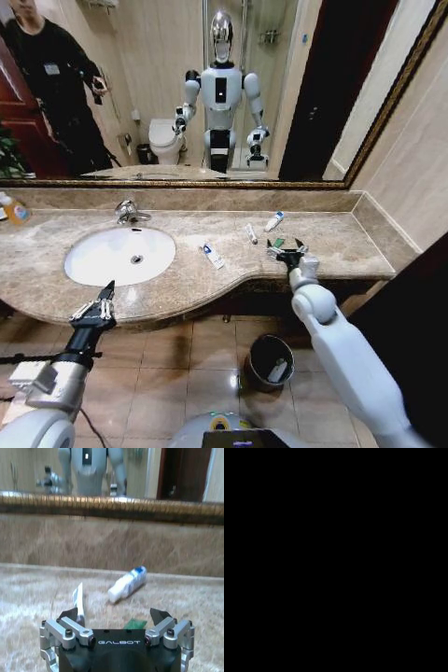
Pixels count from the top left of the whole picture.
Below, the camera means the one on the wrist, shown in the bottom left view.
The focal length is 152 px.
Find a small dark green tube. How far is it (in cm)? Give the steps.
Location: (133, 623)
Edge pixels: (126, 624), (146, 624)
Size in the image = 146 - 126 = 20 px
True size: about 4.0 cm
Depth = focal length * true size / size in the image = 152 * 4.0 / 20 = 30.4 cm
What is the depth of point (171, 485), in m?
1.42
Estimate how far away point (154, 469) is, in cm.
167.5
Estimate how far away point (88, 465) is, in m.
1.12
